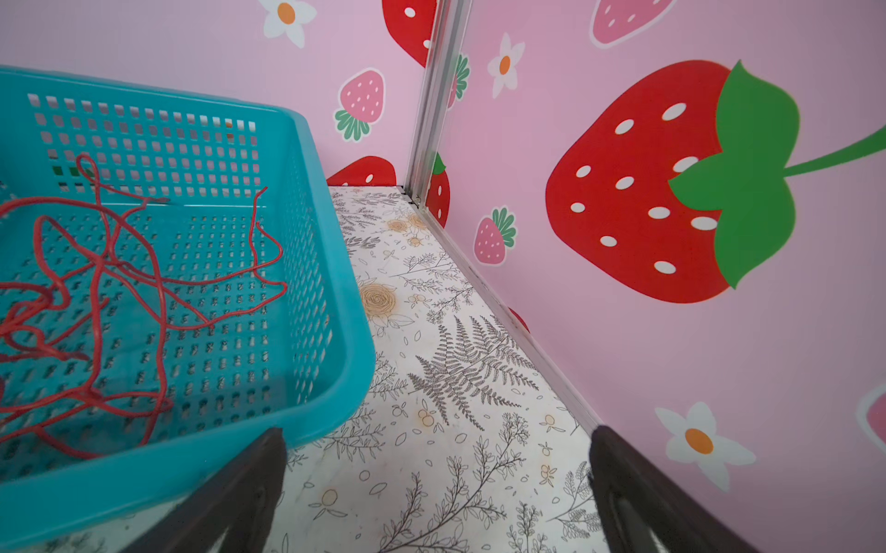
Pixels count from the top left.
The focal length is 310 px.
Is the teal basket at (281, 367) beyond where the jaws end up after a 10 inches advance along their pointing direction? (yes/no)
no
Are you pointing at the teal basket at (281, 367) closely enough that the miss is under 2 inches? (yes/no)
no
